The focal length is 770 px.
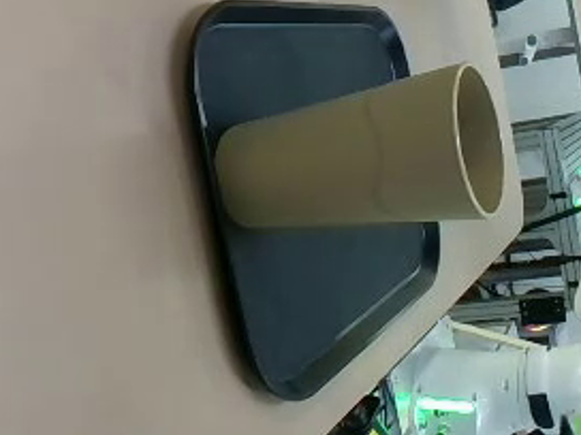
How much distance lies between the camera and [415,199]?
401mm

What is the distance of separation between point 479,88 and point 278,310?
19.5 centimetres

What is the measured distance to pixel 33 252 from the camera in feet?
1.112

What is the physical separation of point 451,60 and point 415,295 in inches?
14.00

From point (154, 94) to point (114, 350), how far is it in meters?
0.143

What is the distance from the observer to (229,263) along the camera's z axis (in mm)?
453

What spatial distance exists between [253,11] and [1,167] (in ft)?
0.775

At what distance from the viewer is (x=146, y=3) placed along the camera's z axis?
0.423 m

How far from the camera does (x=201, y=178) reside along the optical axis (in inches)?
17.95

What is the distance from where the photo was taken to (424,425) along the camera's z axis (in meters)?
0.972

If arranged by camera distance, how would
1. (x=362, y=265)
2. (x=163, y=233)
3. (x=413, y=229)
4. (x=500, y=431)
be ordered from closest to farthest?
(x=163, y=233) → (x=362, y=265) → (x=413, y=229) → (x=500, y=431)

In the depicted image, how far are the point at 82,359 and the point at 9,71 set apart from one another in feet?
0.453

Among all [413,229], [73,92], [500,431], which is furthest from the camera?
[500,431]

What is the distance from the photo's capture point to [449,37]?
2.984 feet

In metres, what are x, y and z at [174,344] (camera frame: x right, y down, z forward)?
(-0.064, 0.069, 0.418)

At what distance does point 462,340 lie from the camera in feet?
3.364

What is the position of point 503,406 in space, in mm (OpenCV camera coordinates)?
(266, 243, 940)

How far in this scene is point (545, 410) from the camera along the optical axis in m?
0.918

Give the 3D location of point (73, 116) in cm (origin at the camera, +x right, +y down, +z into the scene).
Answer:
(-10.7, -4.9, 36.9)

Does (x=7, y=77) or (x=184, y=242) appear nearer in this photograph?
(x=7, y=77)

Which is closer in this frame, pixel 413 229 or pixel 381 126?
pixel 381 126

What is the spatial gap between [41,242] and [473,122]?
0.251 metres

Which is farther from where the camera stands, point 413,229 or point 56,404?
point 413,229
